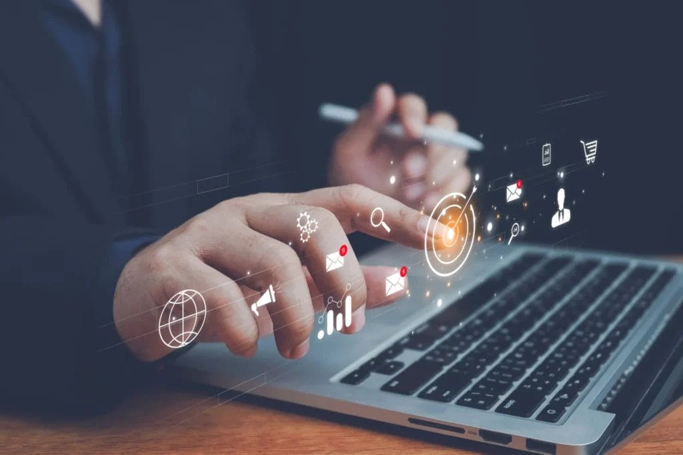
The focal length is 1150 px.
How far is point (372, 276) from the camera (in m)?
0.537
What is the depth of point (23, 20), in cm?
47.1
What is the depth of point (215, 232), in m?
0.494
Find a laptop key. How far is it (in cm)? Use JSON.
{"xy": [413, 378], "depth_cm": 56.5}
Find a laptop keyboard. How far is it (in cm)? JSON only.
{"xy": [521, 336], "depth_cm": 64.0}
